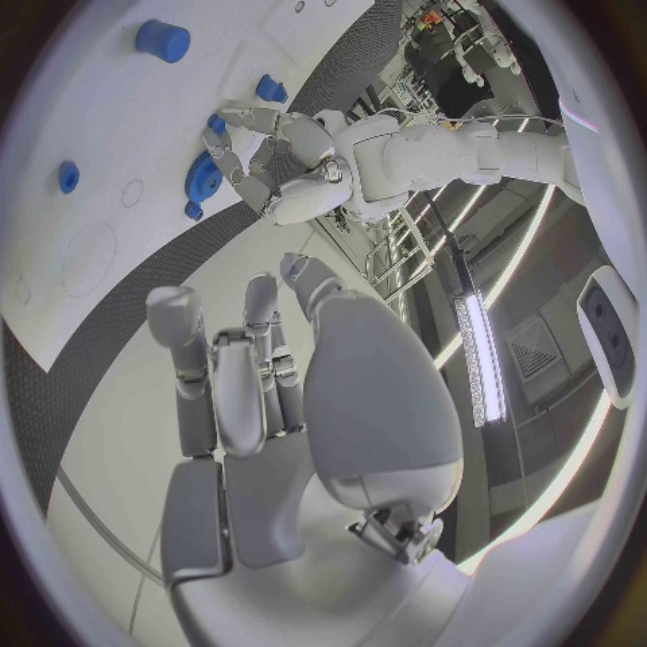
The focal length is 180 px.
**The point at <165, 243> — depth?
(a) 0.20 metres (b) 0.38 metres**
a

**If I'm looking through this camera, how far away is the point at <464, 274>?
(a) 0.54 metres (b) 1.18 metres**
a

**Checking: how far is the point at <445, 324> from my camera right now?
(a) 3.92 metres (b) 1.83 metres**
b

**Find the depth of the point at <183, 196>.
(a) 0.34 metres (b) 0.09 metres (c) 0.18 metres**
c

